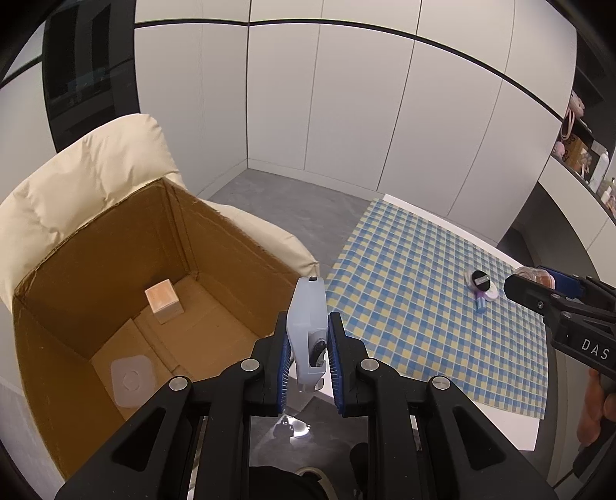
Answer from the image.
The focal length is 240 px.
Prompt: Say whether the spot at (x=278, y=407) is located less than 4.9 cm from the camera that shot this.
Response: No.

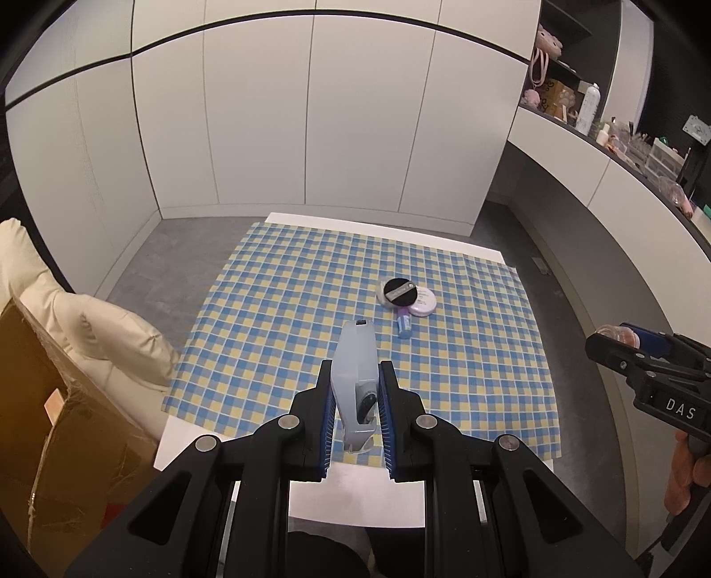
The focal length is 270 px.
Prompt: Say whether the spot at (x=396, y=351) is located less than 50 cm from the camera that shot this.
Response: Yes.

